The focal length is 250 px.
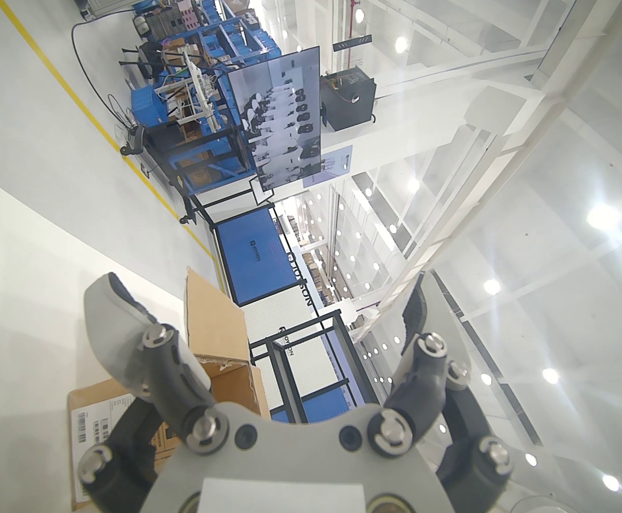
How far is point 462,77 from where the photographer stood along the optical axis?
3.415 meters

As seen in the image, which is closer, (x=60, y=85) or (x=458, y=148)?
(x=60, y=85)

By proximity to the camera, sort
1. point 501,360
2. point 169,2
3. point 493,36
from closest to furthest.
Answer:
1. point 493,36
2. point 169,2
3. point 501,360

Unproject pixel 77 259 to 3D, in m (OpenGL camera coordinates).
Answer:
(-0.373, -0.003, -0.361)

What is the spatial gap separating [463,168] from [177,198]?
446.2cm

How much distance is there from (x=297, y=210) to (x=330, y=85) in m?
2.865

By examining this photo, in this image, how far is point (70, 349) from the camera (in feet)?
0.952

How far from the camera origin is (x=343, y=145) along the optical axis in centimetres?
345.2

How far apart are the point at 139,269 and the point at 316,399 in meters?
2.392

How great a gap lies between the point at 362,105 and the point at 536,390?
5810 millimetres

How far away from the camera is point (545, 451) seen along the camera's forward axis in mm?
4202

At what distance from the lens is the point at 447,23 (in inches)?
131.99

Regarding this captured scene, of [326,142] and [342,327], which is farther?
[326,142]

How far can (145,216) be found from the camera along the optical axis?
6.533 ft

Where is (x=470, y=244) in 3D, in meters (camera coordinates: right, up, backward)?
(3.130, 0.231, -4.855)

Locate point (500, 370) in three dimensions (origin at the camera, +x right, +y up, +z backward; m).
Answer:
(3.867, -2.319, -4.872)

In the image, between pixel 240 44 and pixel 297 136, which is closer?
pixel 297 136

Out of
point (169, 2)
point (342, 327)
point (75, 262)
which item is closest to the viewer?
point (75, 262)

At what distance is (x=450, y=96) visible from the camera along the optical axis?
3.471 m

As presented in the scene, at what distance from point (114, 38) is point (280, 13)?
3728mm

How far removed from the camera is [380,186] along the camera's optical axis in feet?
18.248

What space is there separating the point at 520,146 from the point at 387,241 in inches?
115.39

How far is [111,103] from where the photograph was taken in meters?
2.026
